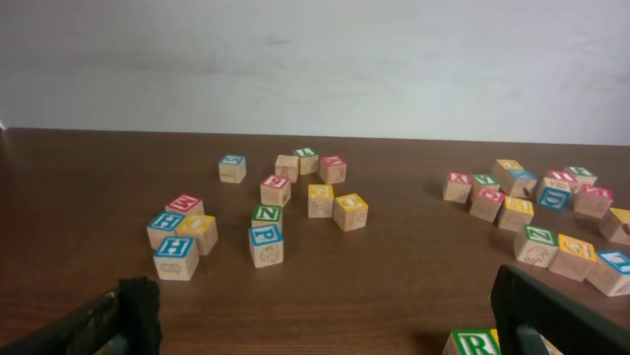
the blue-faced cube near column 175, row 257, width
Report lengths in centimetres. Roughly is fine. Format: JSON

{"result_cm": 4}

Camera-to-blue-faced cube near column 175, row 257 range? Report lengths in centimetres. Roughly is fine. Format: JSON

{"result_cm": 29}

